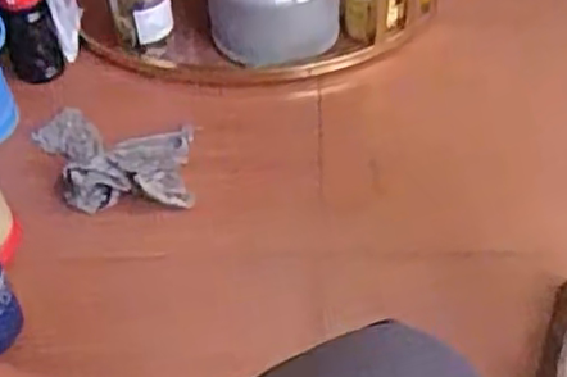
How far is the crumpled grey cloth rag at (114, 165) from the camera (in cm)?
122.1
